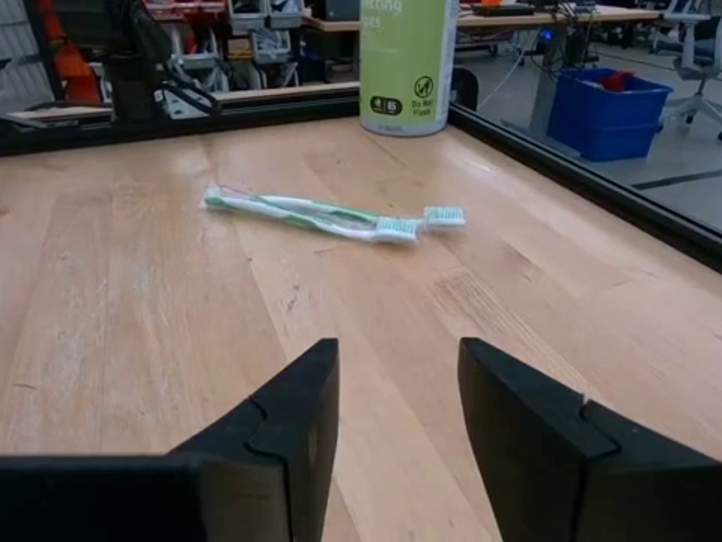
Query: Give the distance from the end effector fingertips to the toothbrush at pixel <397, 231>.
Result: 265 mm.
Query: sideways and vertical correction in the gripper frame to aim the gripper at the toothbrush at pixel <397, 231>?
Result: Right 24 mm and down 44 mm.
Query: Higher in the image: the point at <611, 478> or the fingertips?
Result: The fingertips.
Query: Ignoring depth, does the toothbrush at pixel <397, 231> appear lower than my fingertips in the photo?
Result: No.
